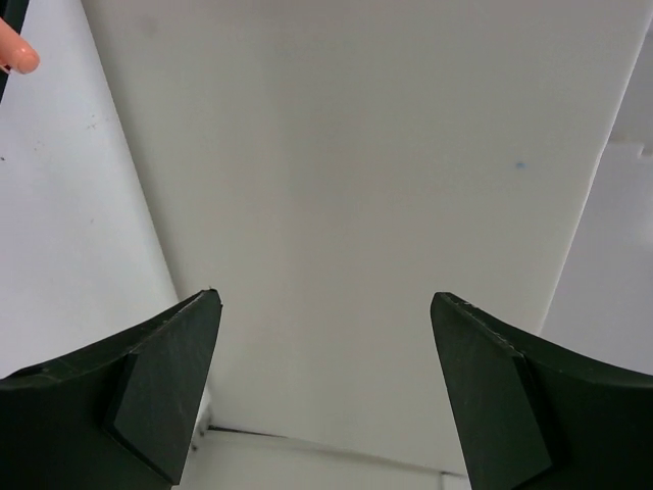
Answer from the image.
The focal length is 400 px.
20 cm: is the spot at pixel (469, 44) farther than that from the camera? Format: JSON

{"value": true}

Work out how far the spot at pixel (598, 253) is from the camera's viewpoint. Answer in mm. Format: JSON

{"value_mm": 483}

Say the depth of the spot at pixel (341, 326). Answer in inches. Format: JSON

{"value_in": 22.6}

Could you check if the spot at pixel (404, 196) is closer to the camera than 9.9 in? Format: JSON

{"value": false}

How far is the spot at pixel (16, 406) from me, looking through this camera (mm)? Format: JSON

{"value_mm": 54}

